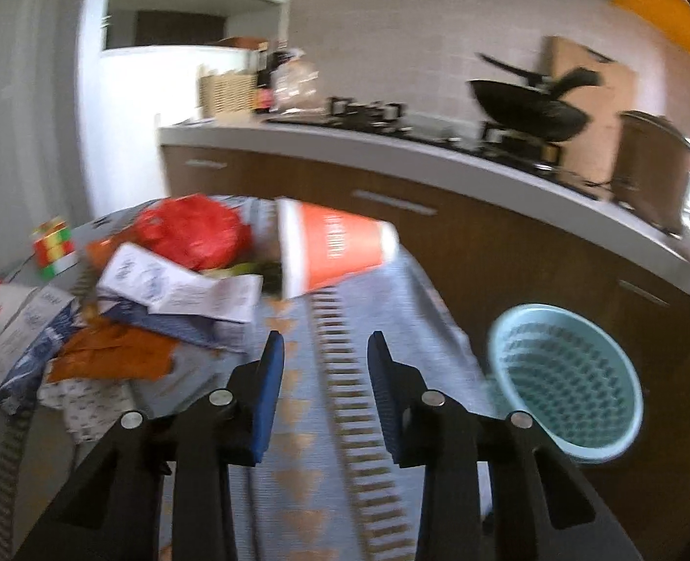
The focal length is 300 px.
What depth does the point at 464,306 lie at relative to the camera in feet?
1.747

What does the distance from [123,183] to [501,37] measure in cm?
122.7

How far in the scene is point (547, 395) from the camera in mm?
439

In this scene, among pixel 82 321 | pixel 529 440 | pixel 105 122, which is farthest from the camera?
pixel 105 122

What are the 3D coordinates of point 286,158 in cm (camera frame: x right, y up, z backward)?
(-11.3, 23.7, -54.6)

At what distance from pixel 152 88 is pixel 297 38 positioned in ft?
2.122

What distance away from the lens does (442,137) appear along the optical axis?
522 millimetres

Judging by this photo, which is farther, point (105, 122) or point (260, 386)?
point (105, 122)

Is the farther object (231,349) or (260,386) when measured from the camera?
(231,349)

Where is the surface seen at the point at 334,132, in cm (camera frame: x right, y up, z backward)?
(-1.6, 26.8, -50.3)

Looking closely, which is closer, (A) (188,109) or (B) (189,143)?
(B) (189,143)

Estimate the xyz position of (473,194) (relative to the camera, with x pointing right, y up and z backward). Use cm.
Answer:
(19.8, 12.8, -41.6)

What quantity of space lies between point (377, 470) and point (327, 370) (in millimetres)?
87

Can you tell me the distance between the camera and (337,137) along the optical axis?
47.1cm

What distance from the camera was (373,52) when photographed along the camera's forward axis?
32.93 inches

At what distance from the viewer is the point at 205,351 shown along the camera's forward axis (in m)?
0.221

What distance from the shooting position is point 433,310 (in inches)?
11.37

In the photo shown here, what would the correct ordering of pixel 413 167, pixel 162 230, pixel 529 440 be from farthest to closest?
1. pixel 413 167
2. pixel 162 230
3. pixel 529 440

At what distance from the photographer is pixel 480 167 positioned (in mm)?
392

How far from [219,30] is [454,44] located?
1.042 metres

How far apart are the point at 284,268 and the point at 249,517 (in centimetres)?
20.0

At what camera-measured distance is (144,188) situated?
0.699 meters

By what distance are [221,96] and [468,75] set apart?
788 mm
